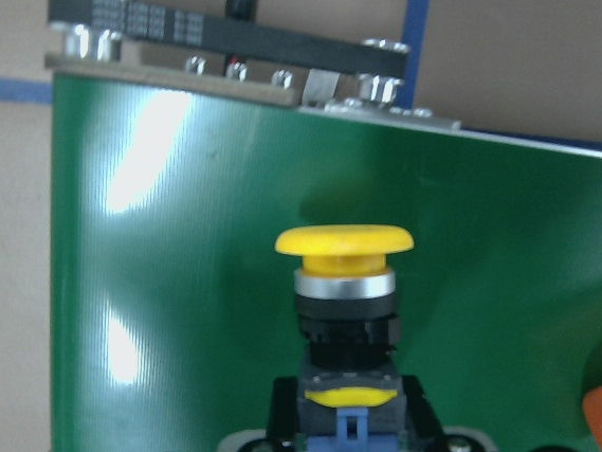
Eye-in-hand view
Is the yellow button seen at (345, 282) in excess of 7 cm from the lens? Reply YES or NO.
YES

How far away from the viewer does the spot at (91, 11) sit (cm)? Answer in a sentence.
The spot at (91, 11) has a depth from the camera of 15.1 cm.

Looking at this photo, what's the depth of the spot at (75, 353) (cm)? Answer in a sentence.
From the viewpoint of this photo, the spot at (75, 353) is 17.8 cm away.

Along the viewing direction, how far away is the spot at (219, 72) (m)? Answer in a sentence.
The spot at (219, 72) appears at a camera distance of 0.165 m.

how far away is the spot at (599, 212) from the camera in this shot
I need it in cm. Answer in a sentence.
The spot at (599, 212) lies at roughly 17.3 cm from the camera.

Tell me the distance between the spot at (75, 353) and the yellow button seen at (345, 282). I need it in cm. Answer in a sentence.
A straight line from the spot at (75, 353) to the yellow button seen at (345, 282) would be 11.0 cm long.

